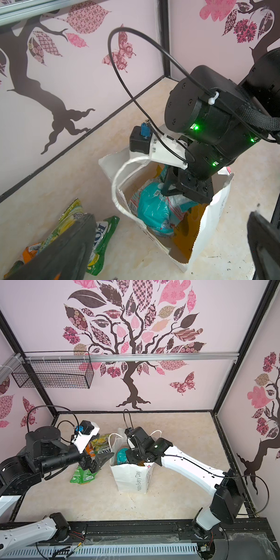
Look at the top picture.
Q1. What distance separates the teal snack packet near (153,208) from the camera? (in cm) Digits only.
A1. 29.8

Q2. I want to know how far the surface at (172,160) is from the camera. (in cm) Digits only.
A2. 23.2

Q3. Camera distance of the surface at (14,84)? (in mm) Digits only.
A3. 542

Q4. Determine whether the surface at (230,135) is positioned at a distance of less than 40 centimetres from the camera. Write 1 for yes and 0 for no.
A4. 1

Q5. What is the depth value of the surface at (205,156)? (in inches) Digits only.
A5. 8.2

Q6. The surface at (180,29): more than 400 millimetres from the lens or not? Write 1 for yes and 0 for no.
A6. 1

